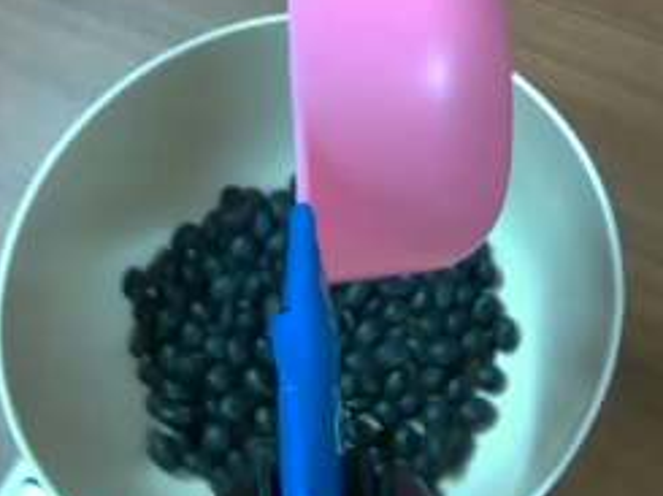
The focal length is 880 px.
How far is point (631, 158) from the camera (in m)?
0.343
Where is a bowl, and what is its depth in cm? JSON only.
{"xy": [182, 131], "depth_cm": 28.8}
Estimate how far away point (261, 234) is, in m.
0.293
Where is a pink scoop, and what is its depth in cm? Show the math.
Pixel: (399, 23)
Opposite edges: (294, 78), (510, 70)
Size in pixels = sqrt((510 - 294)^2 + (78 - 70)^2) = 216 px
True size: about 3.2 cm
Depth = focal length * true size / size in pixels = 880 * 3.2 / 216 = 13.0 cm
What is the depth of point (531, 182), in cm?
26.3
